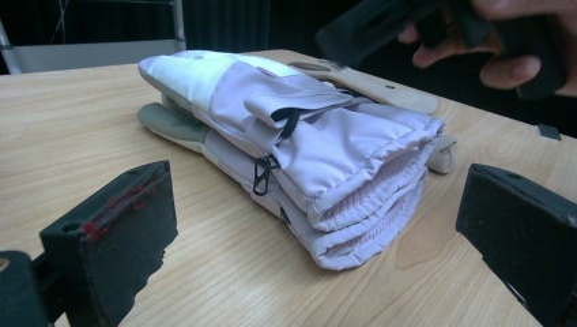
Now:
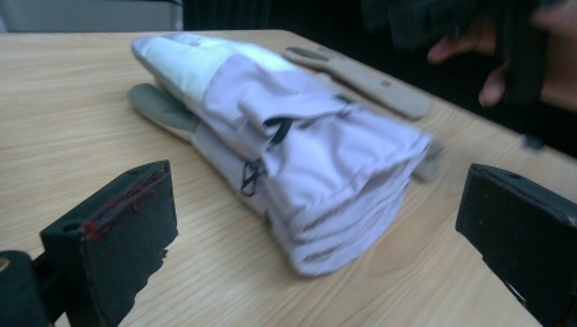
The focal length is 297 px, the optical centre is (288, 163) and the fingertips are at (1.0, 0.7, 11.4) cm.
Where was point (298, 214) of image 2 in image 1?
[315, 200]
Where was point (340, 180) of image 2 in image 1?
[355, 164]
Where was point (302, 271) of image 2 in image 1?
[325, 264]
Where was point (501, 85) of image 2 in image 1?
[508, 69]
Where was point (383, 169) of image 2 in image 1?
[398, 149]
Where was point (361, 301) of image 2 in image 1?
[390, 295]
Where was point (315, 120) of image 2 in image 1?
[322, 113]
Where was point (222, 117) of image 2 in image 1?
[230, 120]
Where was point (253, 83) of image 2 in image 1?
[258, 85]
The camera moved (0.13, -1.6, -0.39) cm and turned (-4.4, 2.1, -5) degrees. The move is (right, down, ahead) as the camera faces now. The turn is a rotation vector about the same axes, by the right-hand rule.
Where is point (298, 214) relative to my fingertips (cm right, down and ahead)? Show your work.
In image 1: (315, 200)
Lens distortion: small
With the camera's turn undone = (315, 200) rotated by (4.4, -2.1, 5) degrees = (302, 179)
Shift in y = 179 - 214 = -35 px
Pixels from centre = 179 - 163 = 16 px
Depth = (focal length × move down - pixels from centre × move ahead) / shift = (297 × (-1.6) - 16 × (-0.39)) / (-35) = (-475.2 - (-6.24)) / (-35) = -468.96 / (-35) = 13.4 cm
Right of the camera = (x - centre x) × depth / focal length = (298 - 288) × 13.4 / 297 = 0.5 cm
Down from the camera = (y - centre y) × depth / focal length = (214 - 163) × 13.4 / 297 = 2.3 cm
From the fingertips = (right, down, depth) - fingertips = (0.5, 2.3, 13.4) - (1.0, 0.7, 11.4) = (-0.5, 1.6, 2.0) cm
Would closing now pinch that exact spot? no
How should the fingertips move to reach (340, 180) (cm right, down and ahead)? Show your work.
In image 1: (355, 164)
Lens distortion: small
With the camera's turn undone = (355, 164) rotated by (4.4, -2.1, 5) degrees = (344, 147)
Shift in y = 147 - 180 = -33 px
Pixels from centre = 147 - 163 = -16 px
Depth = (focal length × move down - pixels from centre × move ahead) / shift = (297 × (-1.6) - (-16) × (-0.39)) / (-33) = (-475.2 - 6.24) / (-33) = -481.44 / (-33) = 14.6 cm
Right of the camera = (x - centre x) × depth / focal length = (340 - 288) × 14.6 / 297 = 2.6 cm
Down from the camera = (y - centre y) × depth / focal length = (180 - 163) × 14.6 / 297 = 0.8 cm
From the fingertips = (right, down, depth) - fingertips = (2.6, 0.8, 14.6) - (1.0, 0.7, 11.4) = (1.6, 0.1, 3.2) cm
Would closing now pinch that exact spot? no
